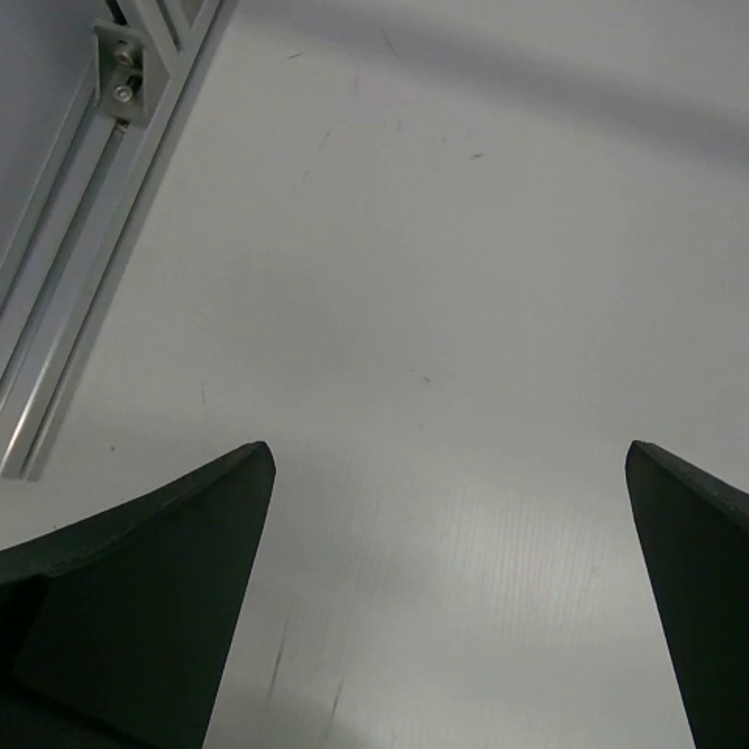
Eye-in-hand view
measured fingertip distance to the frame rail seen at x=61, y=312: 34 centimetres
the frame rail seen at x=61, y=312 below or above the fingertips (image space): above
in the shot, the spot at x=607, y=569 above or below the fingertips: below
